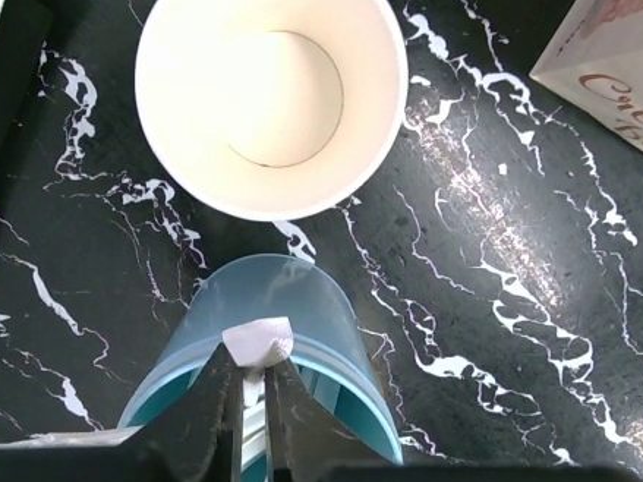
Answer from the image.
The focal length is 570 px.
<question>distance from camera to the point at <299, 205> (centimeters)?</question>
<answer>19.9 cm</answer>
<question>Please tell me the depth of the point at <54, 134> as seen from the camera. (Unit: centimeters)</question>
<answer>32.1 cm</answer>
<question>In three-dimensional space, how far apart are the point at <107, 299> and the point at <577, 34> (centimeters)?</question>
<answer>29.3 cm</answer>
<question>What is the depth value of the point at <374, 479> (centimeters)?</question>
<answer>4.0 cm</answer>
<question>Work out how far the point at <353, 5> is from the camera's viewpoint. (Unit: centimeters)</question>
<answer>20.1 cm</answer>
<question>From this vantage point, how far off is the point at <519, 384> (centimeters)?</question>
<answer>36.3 cm</answer>
<question>The point at <54, 134> and the point at <299, 205>: distance (centimeters)?</question>
<answer>19.7 cm</answer>
